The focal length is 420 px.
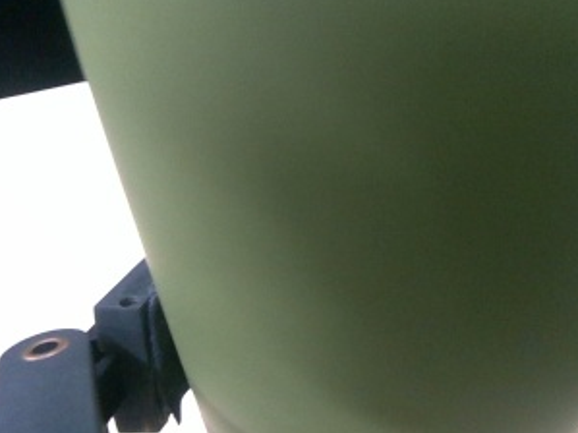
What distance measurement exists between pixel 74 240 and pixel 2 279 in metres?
0.037

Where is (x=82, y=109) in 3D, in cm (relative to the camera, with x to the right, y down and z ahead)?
(-18.8, -9.8, 40.4)

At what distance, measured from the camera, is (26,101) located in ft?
1.397

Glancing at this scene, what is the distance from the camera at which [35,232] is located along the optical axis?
24.9 cm

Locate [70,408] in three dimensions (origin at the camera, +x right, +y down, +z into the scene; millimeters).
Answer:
(-27, 24, 55)

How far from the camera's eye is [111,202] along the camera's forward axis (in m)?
0.272

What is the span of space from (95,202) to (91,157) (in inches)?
2.56

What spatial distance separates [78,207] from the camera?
0.268m

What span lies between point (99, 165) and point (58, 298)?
134 millimetres

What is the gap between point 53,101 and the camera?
42.4 centimetres

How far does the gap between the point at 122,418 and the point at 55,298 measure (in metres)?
0.152

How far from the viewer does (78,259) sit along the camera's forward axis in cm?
22.7

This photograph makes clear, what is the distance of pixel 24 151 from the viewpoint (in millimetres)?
334

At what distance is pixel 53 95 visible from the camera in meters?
0.438

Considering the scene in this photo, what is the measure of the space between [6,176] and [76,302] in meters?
0.153

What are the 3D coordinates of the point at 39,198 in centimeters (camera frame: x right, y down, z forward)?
(-15.6, -1.1, 28.0)

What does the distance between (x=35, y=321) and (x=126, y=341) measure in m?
0.152

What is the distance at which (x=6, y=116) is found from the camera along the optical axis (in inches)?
15.47
